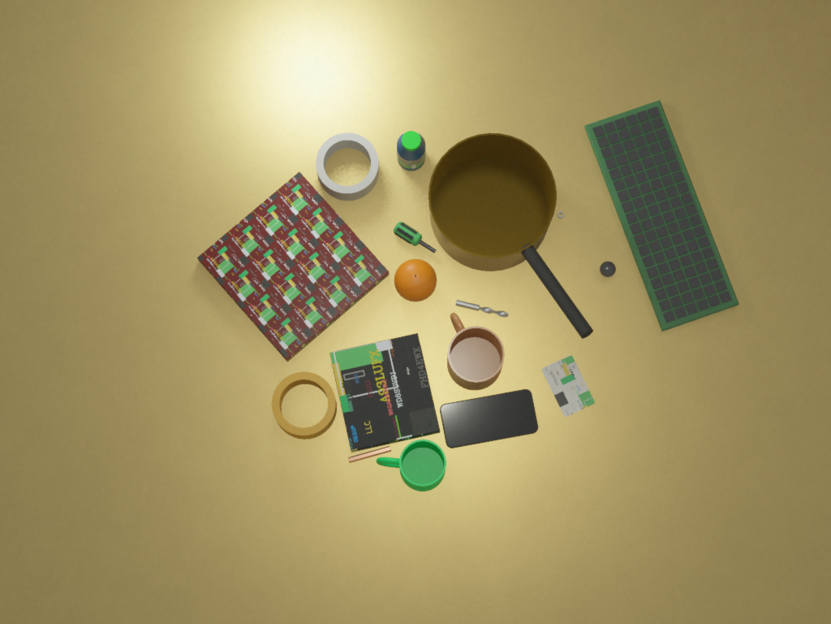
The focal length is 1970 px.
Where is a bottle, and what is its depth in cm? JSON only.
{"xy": [411, 150], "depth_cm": 310.5}
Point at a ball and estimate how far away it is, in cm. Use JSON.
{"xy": [607, 269], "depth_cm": 313.8}
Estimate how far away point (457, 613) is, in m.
3.060
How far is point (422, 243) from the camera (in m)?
3.156
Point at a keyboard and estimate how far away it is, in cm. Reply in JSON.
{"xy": [661, 215], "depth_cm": 316.6}
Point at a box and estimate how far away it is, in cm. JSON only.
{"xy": [293, 266], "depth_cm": 313.9}
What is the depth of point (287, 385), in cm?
308.0
